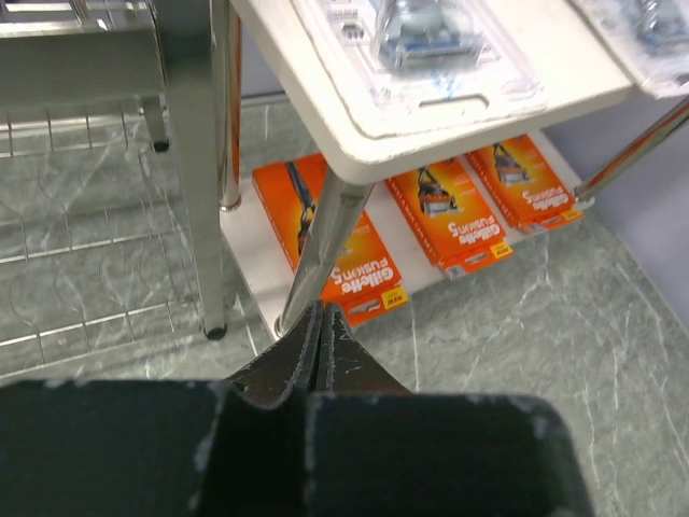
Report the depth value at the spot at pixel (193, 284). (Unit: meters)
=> 0.479
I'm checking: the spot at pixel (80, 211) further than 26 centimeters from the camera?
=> yes
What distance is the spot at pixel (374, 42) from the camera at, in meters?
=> 0.190
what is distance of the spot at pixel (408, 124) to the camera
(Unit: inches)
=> 6.8
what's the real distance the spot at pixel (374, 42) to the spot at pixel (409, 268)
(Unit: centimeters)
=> 31.3
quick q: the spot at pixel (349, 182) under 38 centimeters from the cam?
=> yes
